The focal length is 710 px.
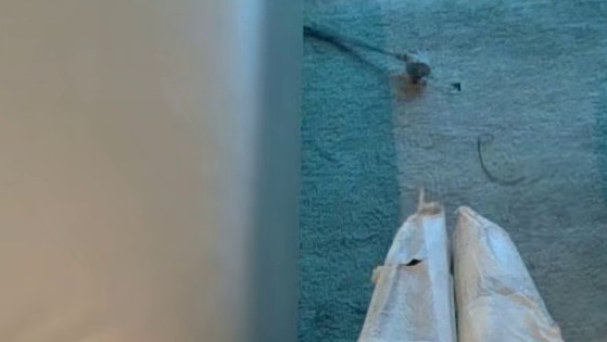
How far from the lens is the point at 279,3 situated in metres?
0.57

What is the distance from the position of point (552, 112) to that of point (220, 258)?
73.7 centimetres

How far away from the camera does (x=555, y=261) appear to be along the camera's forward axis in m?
0.82

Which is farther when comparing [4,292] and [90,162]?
[90,162]

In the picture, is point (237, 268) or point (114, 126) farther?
point (114, 126)

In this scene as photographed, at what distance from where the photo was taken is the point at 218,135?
0.41 meters

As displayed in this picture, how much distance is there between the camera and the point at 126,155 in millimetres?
399

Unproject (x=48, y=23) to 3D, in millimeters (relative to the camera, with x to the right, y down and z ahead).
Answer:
(-154, -88, 465)

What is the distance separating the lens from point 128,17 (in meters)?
0.47

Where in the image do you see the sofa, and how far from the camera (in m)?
(43, 150), 0.403 m

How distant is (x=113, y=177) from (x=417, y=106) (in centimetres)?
67.9

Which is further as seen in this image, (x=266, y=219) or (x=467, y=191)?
(x=467, y=191)

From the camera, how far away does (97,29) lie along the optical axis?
0.46 metres

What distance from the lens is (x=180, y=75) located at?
437 mm

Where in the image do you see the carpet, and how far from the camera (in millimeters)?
[532,85], 1016 millimeters

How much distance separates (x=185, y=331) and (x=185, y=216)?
0.06 metres

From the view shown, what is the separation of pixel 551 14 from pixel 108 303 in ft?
3.14

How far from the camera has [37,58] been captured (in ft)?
1.46

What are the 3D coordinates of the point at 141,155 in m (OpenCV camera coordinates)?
(-0.087, -0.007, 0.399)
